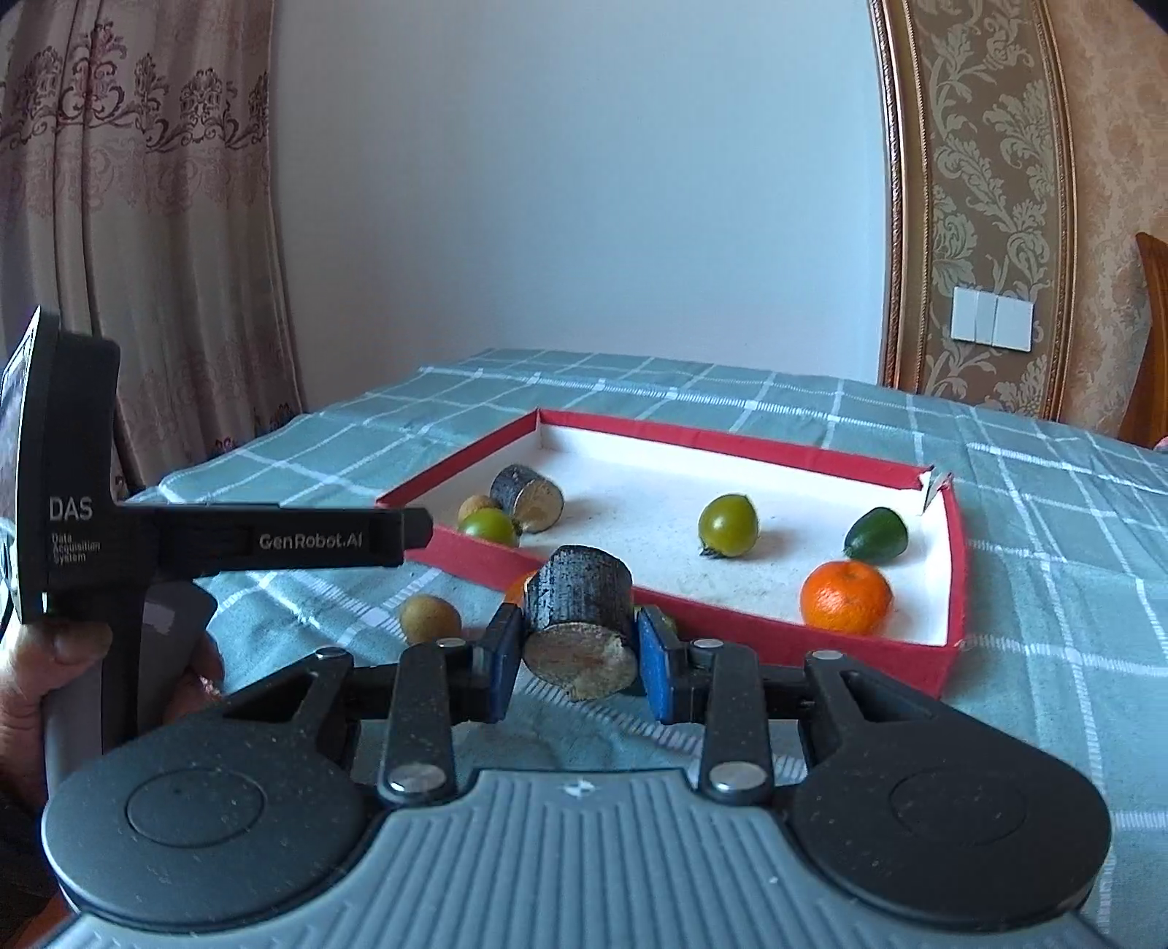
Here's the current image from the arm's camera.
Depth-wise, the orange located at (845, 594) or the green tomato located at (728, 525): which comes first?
The orange
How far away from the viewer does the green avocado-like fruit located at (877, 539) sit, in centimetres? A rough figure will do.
~27 cm
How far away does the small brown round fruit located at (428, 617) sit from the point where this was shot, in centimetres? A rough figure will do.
~24 cm
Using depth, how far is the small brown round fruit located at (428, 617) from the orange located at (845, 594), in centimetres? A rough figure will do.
~19 cm
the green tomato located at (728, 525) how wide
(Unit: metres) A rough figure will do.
~0.03 m
